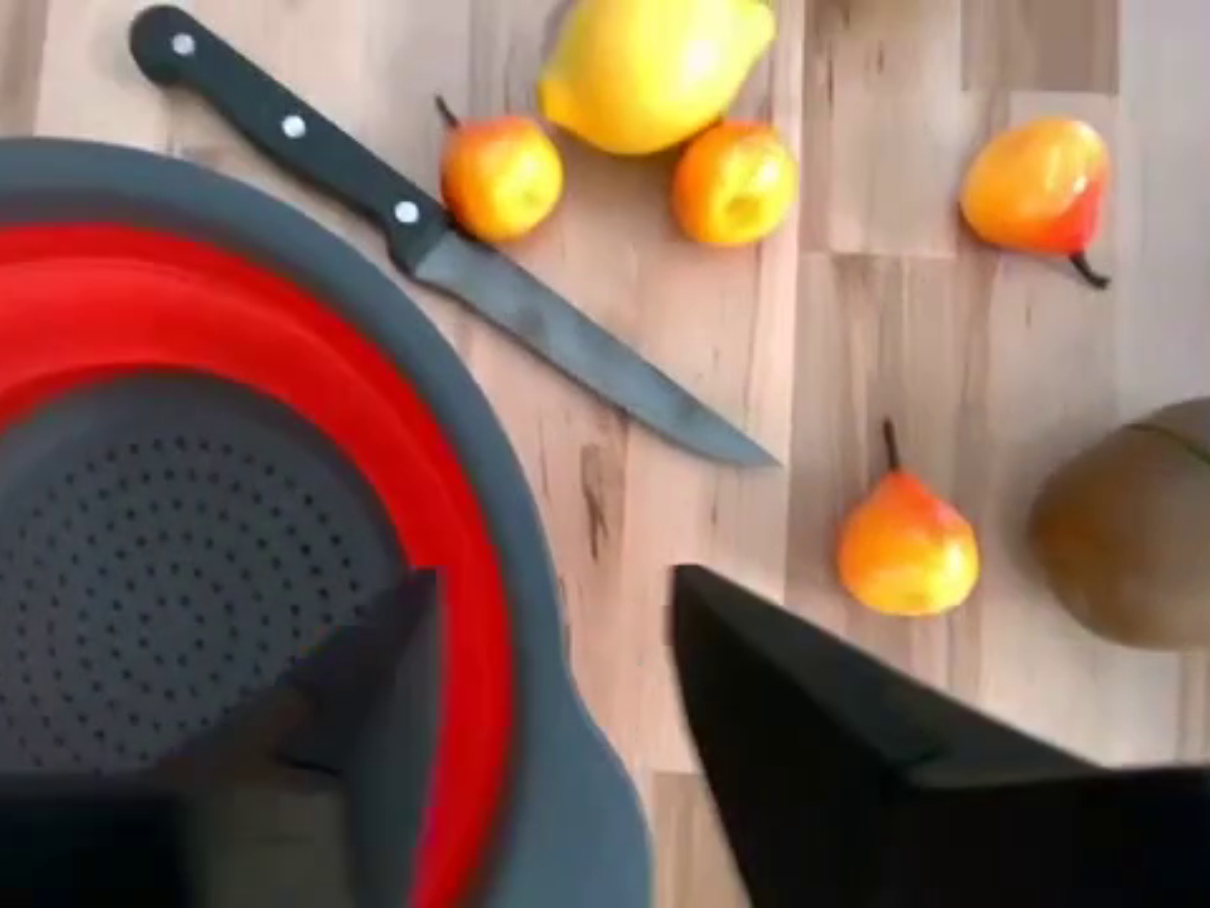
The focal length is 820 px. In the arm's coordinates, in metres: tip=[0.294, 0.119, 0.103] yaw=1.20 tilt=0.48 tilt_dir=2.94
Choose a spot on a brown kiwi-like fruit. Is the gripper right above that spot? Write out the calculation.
Brown kiwi-like fruit: pixel (1158, 518)
Where the gripper would land: (569, 570)
Gap right in the picture ~ 0.133 m
Gap up in the picture ~ 0.012 m
Picture right, in the arm's axes = (cos(yaw), sin(yaw)) = (cos(1.20), sin(1.20)) = (0.362, 0.932)
Picture up, in the arm's axes = (-sin(yaw), cos(yaw)) = (-0.932, 0.362)
Move = gap right * picture right + gap up * picture up = 0.133 * (0.362, 0.932) + 0.012 * (-0.932, 0.362) = (0.037, 0.128) m
New position = tip + move = (0.294, 0.119) + (0.037, 0.128) = (0.331, 0.247) m
Length of the move = sqrt(0.037**2 + 0.128**2) = 0.133 m
Lined up (within 0.02 m)? 0.133 >= 0.02, so no
